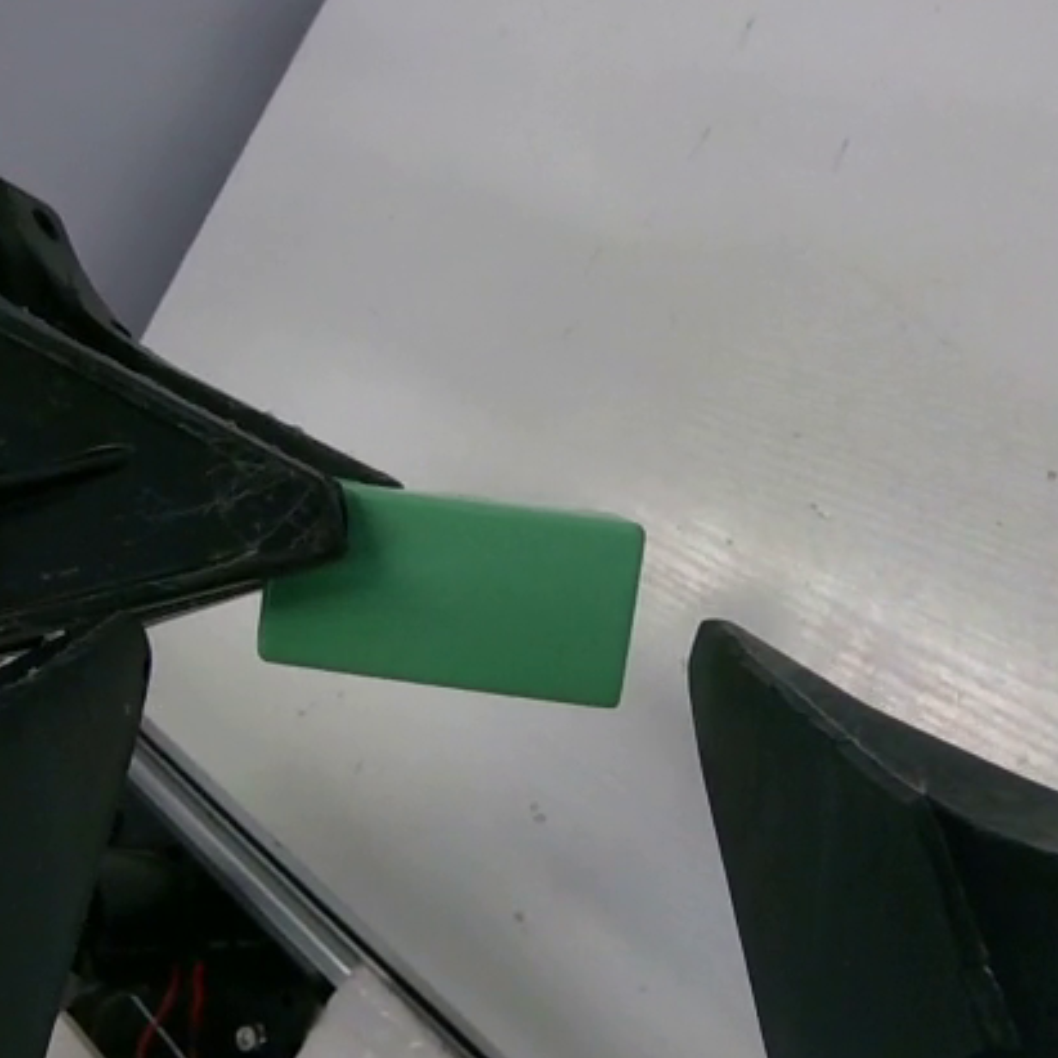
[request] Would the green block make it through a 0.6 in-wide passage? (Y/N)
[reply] N
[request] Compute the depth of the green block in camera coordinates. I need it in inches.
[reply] 6.2
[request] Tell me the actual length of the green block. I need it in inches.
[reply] 2.1
